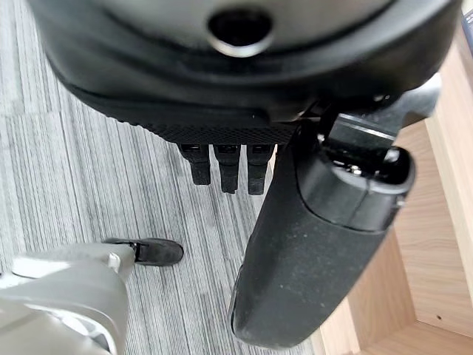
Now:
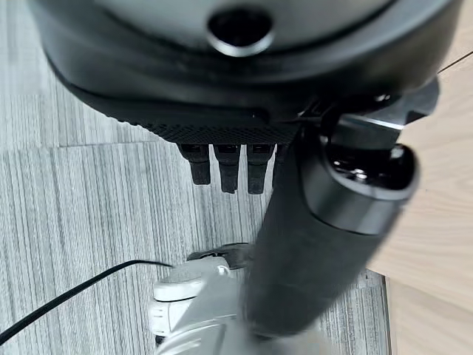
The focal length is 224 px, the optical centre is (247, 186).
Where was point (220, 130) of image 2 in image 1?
on the gripper
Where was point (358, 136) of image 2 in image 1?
on the gripper
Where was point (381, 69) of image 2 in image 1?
on the gripper
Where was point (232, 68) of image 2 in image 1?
on the gripper
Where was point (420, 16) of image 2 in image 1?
on the gripper
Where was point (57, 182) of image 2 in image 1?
out of view
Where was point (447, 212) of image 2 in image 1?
hidden
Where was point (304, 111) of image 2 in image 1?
on the gripper
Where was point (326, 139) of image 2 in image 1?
on the gripper
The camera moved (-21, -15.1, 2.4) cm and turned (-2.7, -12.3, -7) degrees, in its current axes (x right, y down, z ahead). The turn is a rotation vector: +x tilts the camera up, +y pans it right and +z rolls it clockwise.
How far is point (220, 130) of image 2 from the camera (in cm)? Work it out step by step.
Match in image 1: it moves with the camera, so can't triangulate
Estimated depth ≈ 8.0 cm
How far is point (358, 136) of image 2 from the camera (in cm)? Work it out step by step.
Match in image 1: it moves with the camera, so can't triangulate
Estimated depth ≈ 5.6 cm
